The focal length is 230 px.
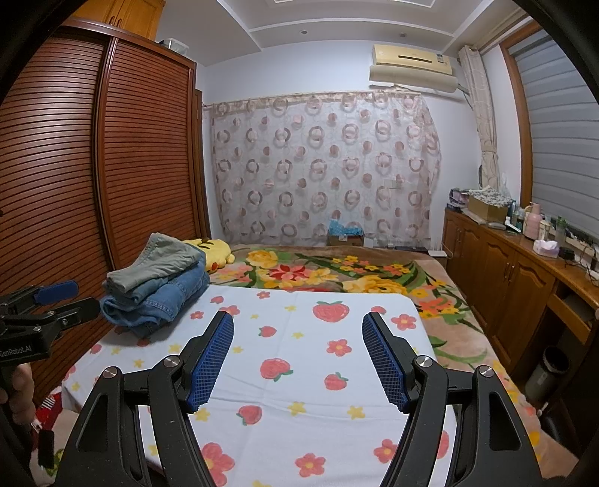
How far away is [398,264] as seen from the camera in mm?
1344

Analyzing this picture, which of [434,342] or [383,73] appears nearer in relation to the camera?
[434,342]

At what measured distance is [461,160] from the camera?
175.3 cm

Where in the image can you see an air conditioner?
(412, 62)

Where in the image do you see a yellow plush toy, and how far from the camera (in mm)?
(215, 251), 1313 mm

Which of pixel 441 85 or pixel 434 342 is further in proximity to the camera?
pixel 441 85

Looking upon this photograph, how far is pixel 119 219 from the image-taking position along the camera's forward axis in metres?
0.799

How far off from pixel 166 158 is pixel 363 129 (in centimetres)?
166.6

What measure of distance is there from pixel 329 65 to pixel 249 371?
97.07 inches

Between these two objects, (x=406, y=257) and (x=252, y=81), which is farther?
(x=252, y=81)

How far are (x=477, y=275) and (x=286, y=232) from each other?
1795 millimetres

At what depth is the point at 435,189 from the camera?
1.916 m

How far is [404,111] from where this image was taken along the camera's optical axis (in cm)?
172.2

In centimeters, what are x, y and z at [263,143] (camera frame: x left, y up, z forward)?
(32.2, 107.9, 208.4)

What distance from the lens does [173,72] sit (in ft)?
2.960

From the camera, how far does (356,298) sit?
544mm

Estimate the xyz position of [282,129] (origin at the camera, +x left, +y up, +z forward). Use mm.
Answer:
(142, 1196, 2004)

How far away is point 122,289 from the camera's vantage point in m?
0.348

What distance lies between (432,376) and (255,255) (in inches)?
58.88
